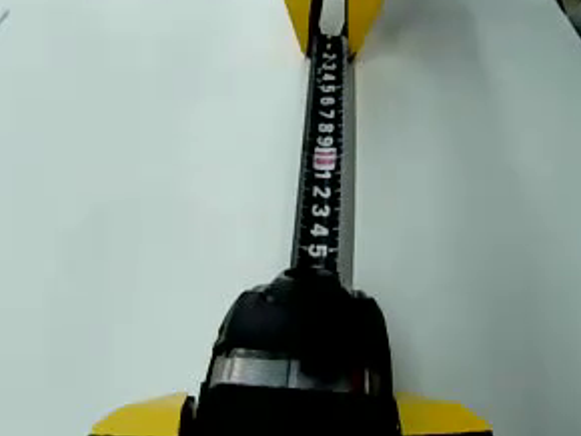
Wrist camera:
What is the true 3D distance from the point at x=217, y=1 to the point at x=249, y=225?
21.9 cm
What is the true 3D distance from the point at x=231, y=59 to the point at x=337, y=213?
14.2 cm
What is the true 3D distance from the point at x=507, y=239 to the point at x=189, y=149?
17.6 cm
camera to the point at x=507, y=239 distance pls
19.0 cm
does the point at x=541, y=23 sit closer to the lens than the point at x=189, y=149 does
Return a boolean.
false
